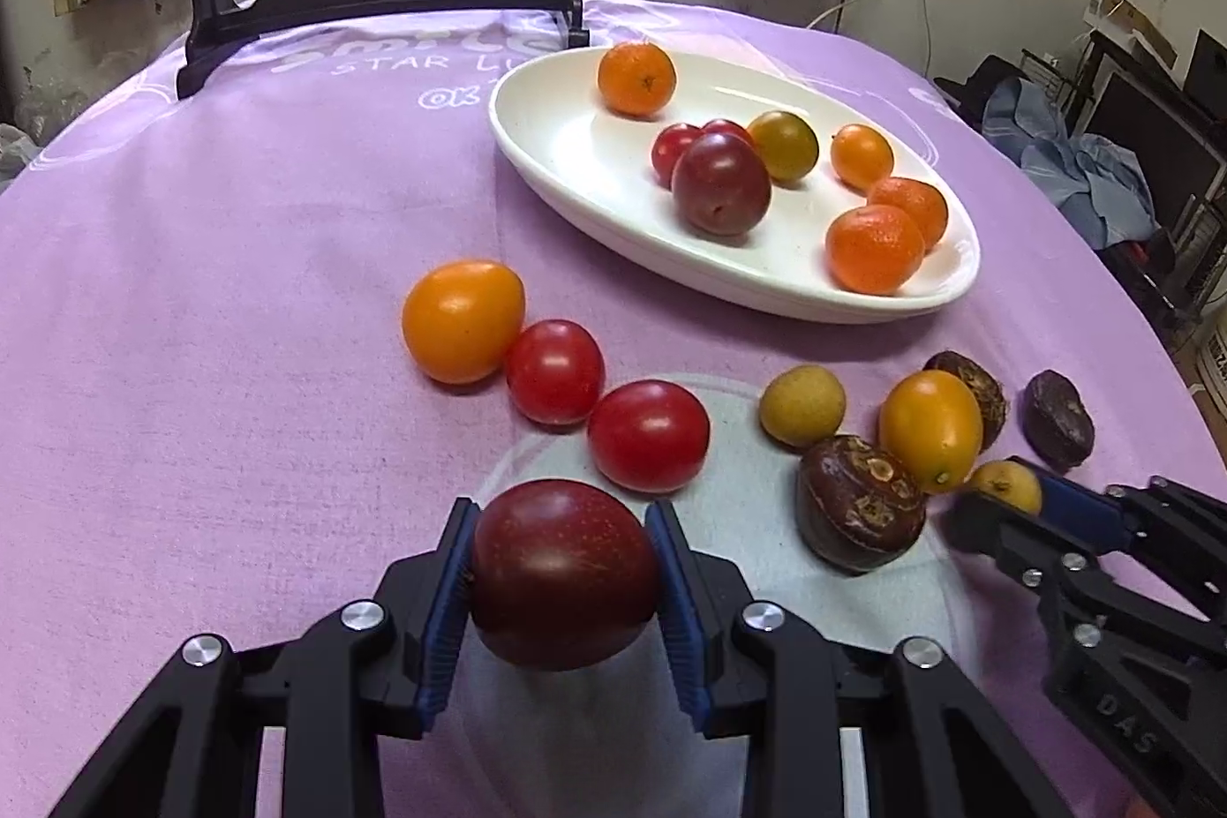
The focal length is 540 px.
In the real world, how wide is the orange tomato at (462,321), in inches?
1.4 in.
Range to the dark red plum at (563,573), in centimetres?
8.9 cm.
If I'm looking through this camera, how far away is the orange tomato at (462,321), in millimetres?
148 mm.
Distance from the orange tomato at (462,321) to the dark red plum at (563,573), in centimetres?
8.2 cm.
